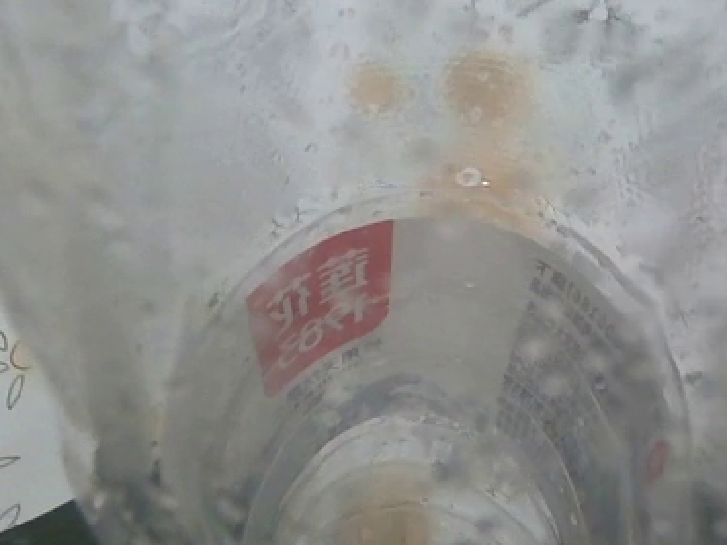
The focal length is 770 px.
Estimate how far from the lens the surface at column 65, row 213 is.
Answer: 26 cm
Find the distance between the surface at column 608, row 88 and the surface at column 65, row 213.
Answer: 19 cm
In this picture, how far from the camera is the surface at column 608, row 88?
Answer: 27 cm
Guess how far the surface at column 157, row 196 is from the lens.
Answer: 26 cm
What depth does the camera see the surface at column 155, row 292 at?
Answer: 25 cm
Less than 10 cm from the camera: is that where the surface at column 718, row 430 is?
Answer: no
